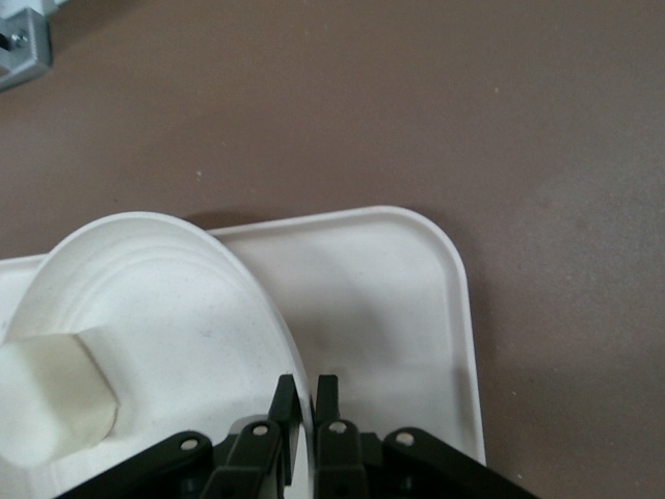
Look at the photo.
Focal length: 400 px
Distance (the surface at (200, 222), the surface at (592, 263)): 0.184 m
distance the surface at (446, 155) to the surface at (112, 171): 0.191 m
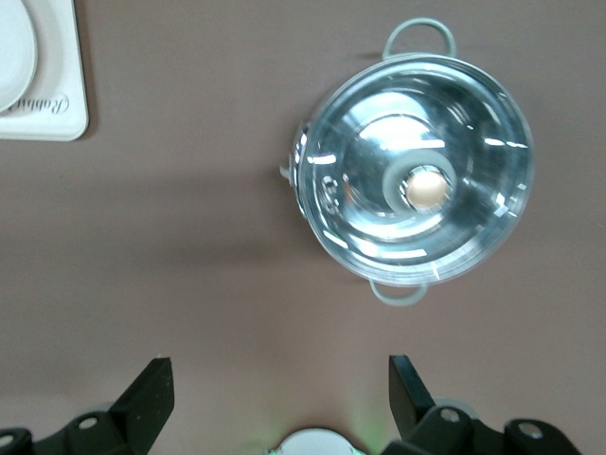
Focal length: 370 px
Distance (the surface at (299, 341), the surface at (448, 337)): 0.239 m
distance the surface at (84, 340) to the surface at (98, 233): 0.198 m
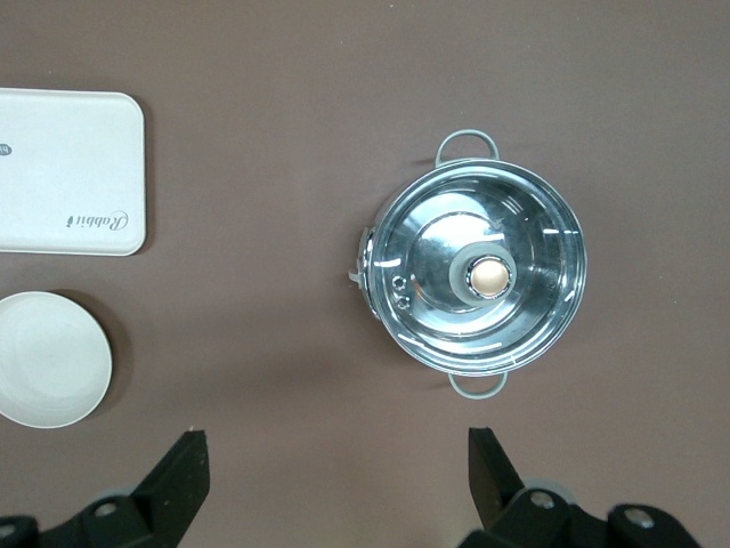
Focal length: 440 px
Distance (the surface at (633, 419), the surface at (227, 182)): 0.679 m
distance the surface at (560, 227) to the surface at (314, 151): 0.332 m
